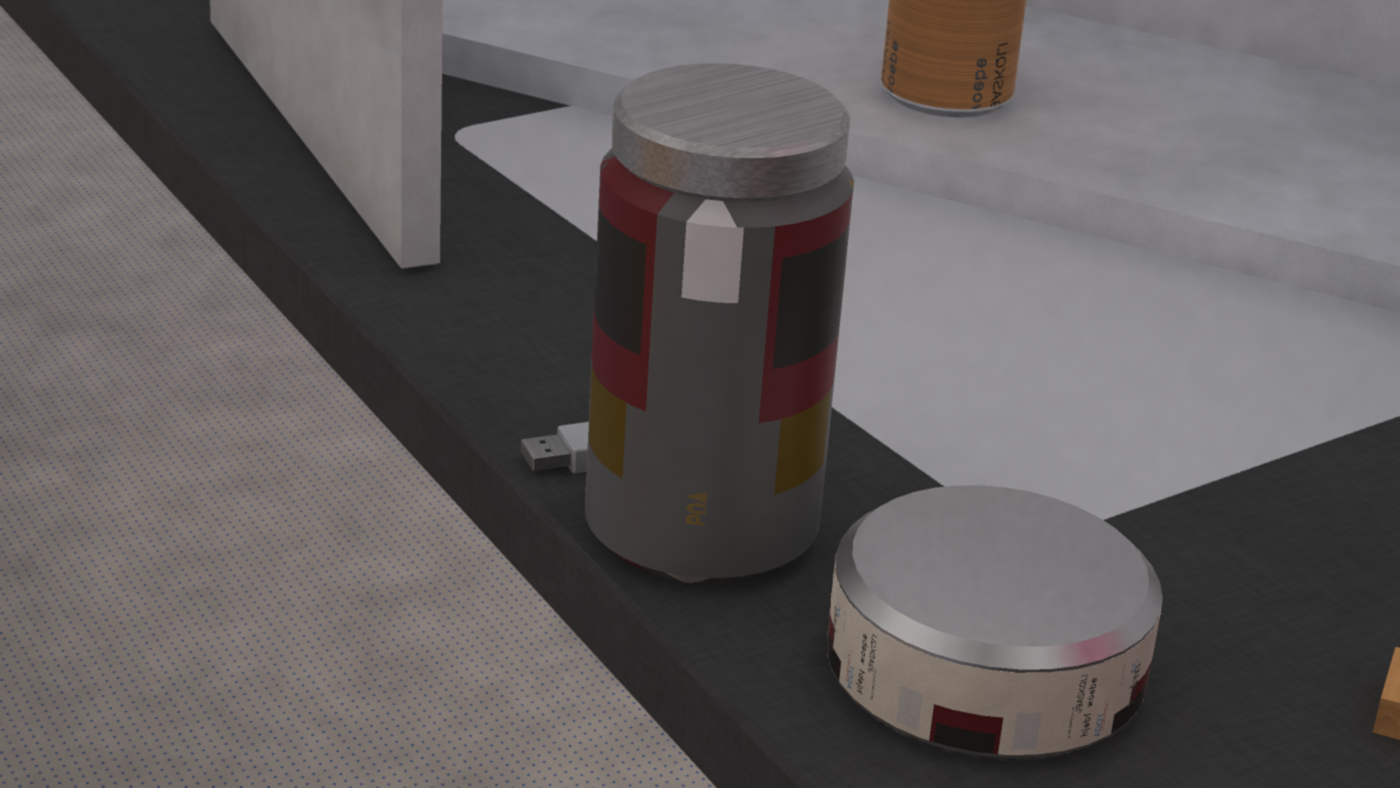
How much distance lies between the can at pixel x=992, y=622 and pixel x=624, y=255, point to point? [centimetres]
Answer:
~13.5 cm
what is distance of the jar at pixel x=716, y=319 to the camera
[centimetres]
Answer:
~62.5 cm
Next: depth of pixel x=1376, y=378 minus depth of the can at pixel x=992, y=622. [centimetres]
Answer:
~20.6 cm
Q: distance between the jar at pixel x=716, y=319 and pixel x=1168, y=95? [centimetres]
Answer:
~41.1 cm
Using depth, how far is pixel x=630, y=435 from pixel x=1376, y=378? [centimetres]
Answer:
~29.1 cm
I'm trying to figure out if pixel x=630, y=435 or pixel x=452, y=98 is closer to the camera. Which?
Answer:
Pixel x=630, y=435
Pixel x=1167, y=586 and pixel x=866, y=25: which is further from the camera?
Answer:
Pixel x=866, y=25
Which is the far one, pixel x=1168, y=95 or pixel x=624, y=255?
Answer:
Pixel x=1168, y=95
